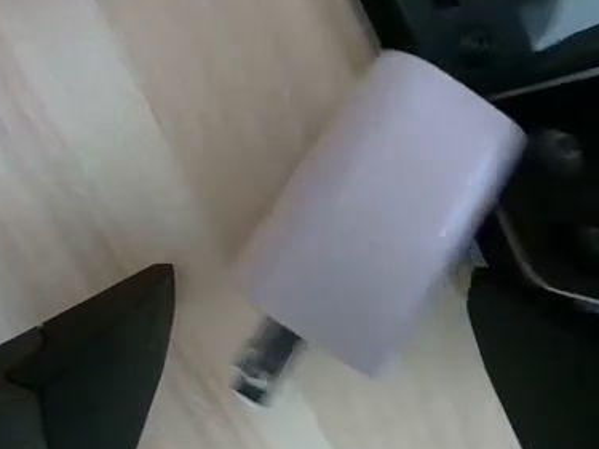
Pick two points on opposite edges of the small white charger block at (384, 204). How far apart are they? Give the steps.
Actual span: about 5.2 cm
Endpoints: (297, 333), (464, 87)
Apparent span = sqrt((464 - 297)^2 + (333 - 87)^2) = 297 px
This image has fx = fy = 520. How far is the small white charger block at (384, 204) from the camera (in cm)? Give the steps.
Distance from the camera = focal length * actual span / apparent span = 520 * 5.2 / 297 = 9.1 cm
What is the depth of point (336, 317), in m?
0.09
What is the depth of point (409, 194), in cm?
9.0
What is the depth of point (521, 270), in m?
0.10
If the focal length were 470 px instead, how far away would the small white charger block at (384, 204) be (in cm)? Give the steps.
Distance from the camera = focal length * actual span / apparent span = 470 * 5.2 / 297 = 8.2 cm
